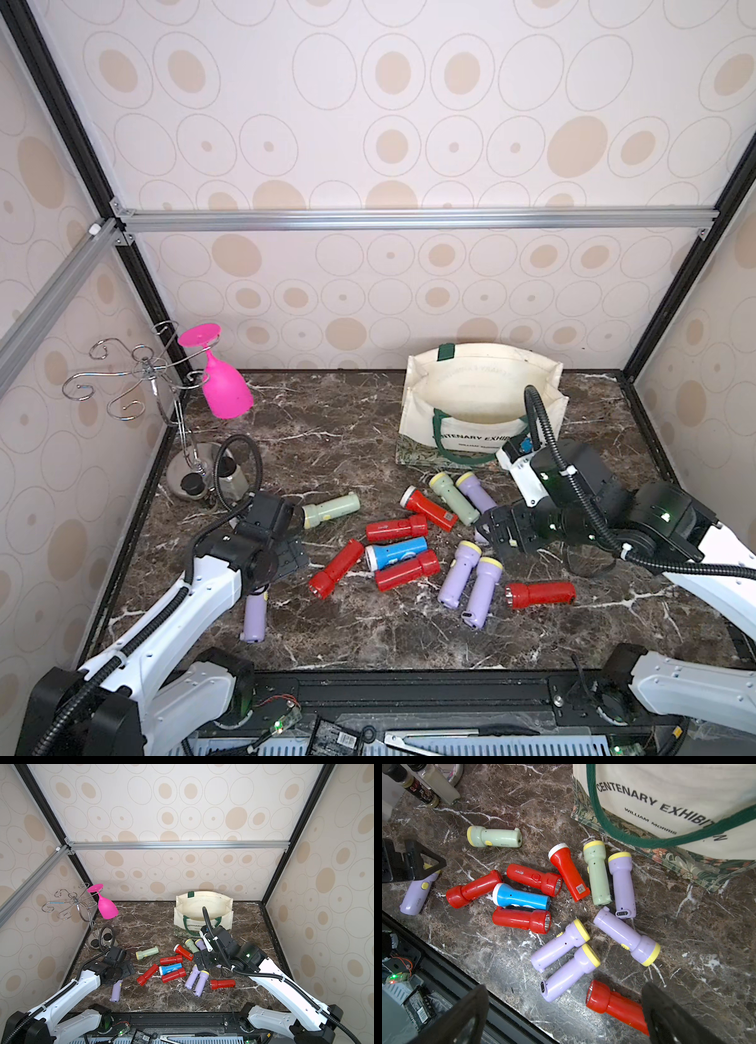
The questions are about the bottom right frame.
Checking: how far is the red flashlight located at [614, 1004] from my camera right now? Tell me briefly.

The red flashlight located at [614, 1004] sits about 0.272 m away.

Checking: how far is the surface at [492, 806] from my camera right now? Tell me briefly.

The surface at [492, 806] sits about 0.415 m away.

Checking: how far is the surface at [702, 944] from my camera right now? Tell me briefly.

The surface at [702, 944] sits about 0.305 m away.

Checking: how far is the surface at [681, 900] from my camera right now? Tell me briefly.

The surface at [681, 900] sits about 0.322 m away.

